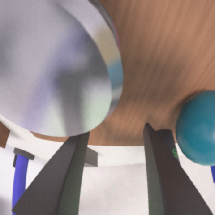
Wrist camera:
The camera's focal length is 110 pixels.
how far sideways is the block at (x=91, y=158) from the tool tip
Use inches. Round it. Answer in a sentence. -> The lateral offset of the block at (x=91, y=158) from the gripper fingertips is 2 inches left.
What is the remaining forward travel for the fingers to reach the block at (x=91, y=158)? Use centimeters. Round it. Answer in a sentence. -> Counting only the direction the gripper points, the block at (x=91, y=158) is ahead of the jaw tips by 3 centimeters.
